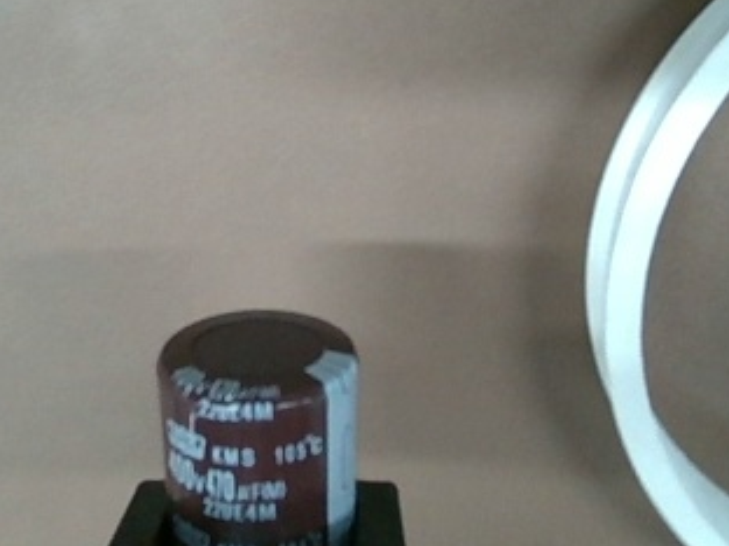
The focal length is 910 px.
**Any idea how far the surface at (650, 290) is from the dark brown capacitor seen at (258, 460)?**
Around 10.7 centimetres, point to point.

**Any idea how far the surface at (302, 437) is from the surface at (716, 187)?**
Around 11.0 centimetres, point to point.

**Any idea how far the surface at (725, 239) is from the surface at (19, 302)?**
Around 15.9 centimetres, point to point.

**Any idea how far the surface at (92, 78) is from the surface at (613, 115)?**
Around 11.0 centimetres, point to point.

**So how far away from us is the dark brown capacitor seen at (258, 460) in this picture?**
Roughly 12.7 centimetres.

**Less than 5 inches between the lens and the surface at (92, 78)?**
no

